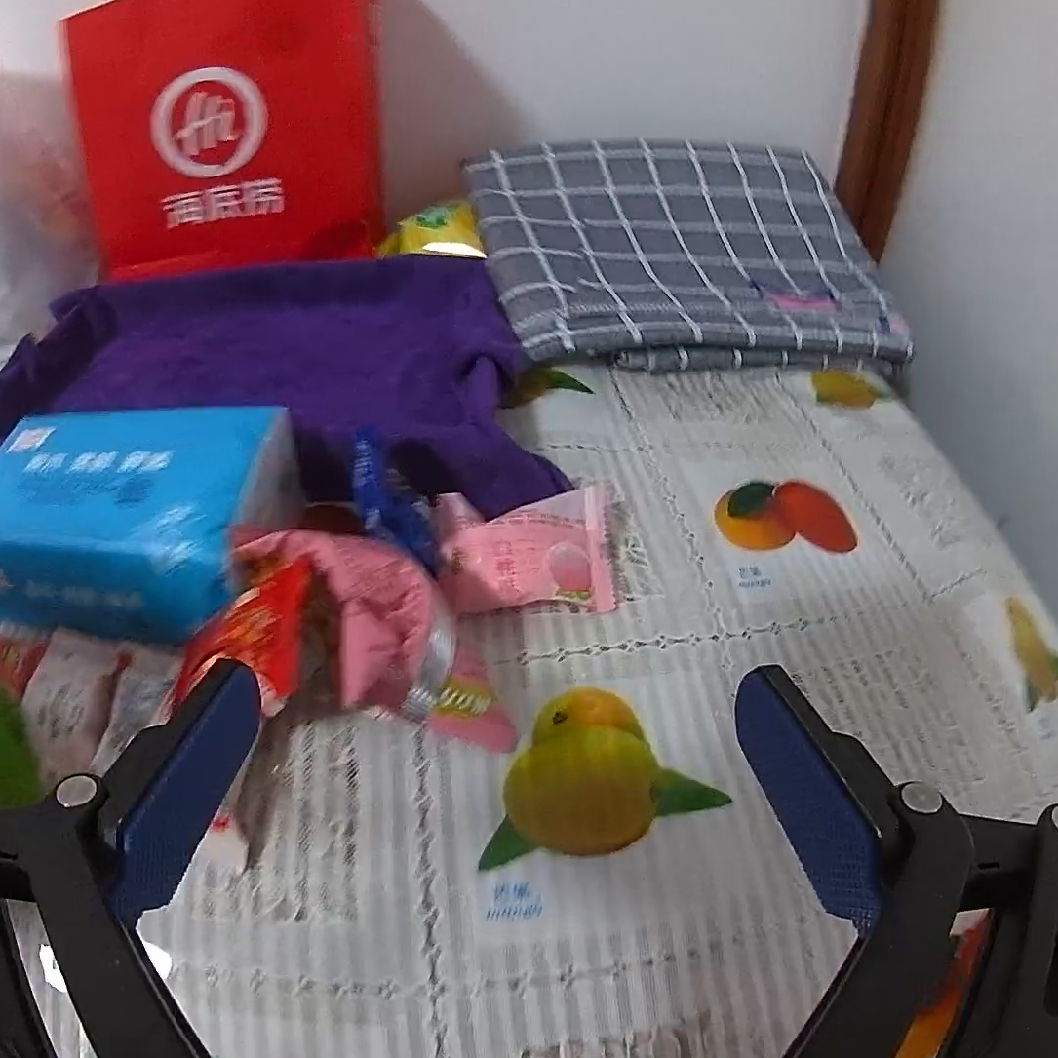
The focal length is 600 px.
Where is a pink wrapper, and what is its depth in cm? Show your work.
Location: (546, 551)
Edge pixels: (442, 559), (608, 547)
Apparent size = √((608 − 442)² + (559 − 547)²) = 166 px
Physical size ≈ 7.0 cm
Depth = focal length × physical size / apparent size = 600 × 7.0 / 166 = 25.3 cm
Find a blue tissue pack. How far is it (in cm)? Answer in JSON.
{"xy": [97, 525], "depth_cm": 18.7}
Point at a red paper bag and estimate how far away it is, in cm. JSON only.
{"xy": [227, 89], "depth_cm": 30.9}
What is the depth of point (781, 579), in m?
0.252
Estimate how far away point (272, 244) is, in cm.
39.9
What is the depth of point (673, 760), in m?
0.194
